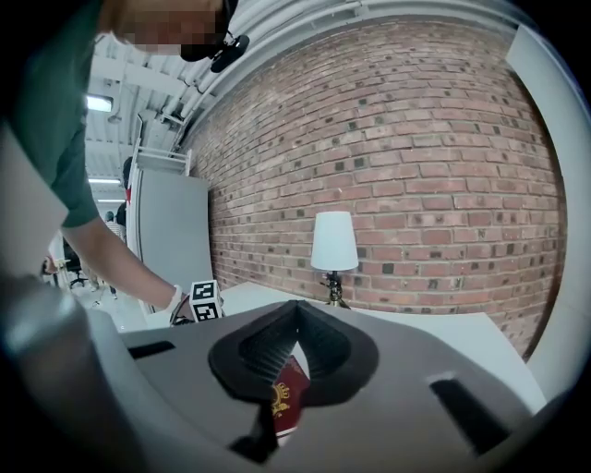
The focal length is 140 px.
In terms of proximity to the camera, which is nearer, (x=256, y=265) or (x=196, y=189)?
(x=256, y=265)

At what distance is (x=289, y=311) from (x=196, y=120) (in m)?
2.597

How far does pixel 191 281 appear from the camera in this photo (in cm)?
84.7

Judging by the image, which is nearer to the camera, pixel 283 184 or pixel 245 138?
pixel 283 184

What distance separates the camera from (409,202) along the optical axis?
1.337ft

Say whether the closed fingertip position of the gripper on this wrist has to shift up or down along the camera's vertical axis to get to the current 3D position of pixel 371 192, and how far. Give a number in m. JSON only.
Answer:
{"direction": "up", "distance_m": 0.199}

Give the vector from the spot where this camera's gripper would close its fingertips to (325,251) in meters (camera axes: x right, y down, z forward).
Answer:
(0.091, 0.007, 0.301)

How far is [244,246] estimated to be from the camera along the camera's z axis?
0.867 m

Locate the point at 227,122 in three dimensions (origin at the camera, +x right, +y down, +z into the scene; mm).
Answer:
(-607, -953, 956)

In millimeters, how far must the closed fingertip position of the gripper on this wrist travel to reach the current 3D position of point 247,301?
614

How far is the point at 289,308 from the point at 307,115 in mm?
813

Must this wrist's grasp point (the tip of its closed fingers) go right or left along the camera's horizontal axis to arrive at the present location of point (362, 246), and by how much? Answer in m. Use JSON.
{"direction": "right", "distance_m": 0.257}

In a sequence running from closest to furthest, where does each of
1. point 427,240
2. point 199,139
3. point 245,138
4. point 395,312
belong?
point 427,240
point 395,312
point 245,138
point 199,139

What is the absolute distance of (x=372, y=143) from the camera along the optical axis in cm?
45.3

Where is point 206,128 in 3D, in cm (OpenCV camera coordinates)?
(-102.4, -115.9, 119.1)

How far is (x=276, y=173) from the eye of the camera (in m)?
0.697

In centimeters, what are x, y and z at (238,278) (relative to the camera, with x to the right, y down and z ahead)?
(-41.9, 33.6, 92.6)

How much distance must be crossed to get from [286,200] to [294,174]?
0.443 ft

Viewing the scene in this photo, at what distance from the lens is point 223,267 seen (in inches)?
40.59

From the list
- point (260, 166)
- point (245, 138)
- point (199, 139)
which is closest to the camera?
point (260, 166)

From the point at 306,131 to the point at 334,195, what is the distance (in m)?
0.359

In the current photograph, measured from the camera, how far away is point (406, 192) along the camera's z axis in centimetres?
40.9

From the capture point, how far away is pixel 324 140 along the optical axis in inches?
21.75

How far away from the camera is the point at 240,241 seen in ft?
2.894

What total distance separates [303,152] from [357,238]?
1.513 feet

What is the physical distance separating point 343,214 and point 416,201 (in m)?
0.280

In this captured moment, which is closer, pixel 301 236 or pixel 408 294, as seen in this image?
pixel 408 294
